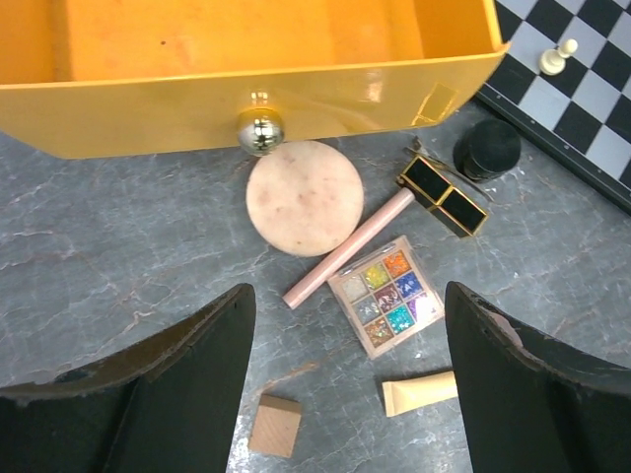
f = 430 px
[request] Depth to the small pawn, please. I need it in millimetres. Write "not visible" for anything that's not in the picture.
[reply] 334 mm
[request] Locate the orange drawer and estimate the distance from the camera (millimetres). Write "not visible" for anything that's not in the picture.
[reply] (205, 99), 183 mm
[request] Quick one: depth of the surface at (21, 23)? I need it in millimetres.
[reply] 211 mm
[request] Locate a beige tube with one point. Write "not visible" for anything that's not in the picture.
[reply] (417, 392)
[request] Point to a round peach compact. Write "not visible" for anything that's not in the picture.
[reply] (305, 197)
